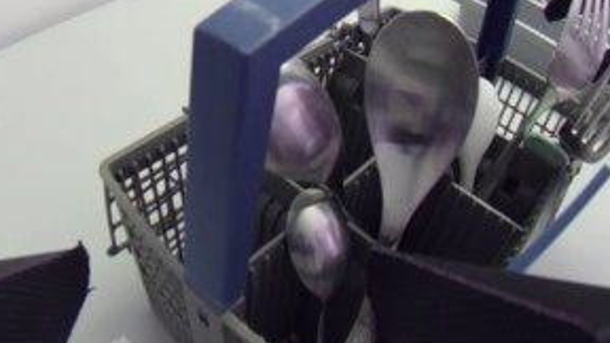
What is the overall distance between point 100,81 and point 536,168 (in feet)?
1.200

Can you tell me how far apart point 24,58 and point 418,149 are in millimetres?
417

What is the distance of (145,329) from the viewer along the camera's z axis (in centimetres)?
25.4

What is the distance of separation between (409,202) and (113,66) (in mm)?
332

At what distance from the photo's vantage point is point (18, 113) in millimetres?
366

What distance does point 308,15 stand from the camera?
0.312 feet

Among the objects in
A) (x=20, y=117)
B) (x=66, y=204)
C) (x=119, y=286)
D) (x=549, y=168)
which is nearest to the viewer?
(x=549, y=168)

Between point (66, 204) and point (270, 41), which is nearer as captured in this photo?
point (270, 41)

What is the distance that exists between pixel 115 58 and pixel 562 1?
399 millimetres

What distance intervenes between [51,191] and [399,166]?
24.7 cm

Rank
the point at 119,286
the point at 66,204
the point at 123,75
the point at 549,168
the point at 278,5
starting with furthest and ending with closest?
the point at 123,75 → the point at 66,204 → the point at 119,286 → the point at 549,168 → the point at 278,5

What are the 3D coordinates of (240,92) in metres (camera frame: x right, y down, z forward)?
(-0.013, -0.016, 0.094)

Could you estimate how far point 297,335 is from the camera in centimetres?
25.1

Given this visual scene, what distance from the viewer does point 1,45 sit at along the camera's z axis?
45.2 cm

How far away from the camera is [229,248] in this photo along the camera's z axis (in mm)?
129

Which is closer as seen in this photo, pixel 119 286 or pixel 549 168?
pixel 549 168

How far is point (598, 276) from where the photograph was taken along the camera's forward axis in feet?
1.000

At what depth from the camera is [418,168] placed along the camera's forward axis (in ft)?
0.679

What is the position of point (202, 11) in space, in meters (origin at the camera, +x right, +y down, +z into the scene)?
(-0.113, -0.181, 0.513)

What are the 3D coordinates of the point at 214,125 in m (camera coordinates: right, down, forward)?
(-0.020, -0.010, 0.104)

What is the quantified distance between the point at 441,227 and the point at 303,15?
18.5cm

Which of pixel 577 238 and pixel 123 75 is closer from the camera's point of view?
pixel 577 238

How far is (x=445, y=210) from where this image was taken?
0.244 m
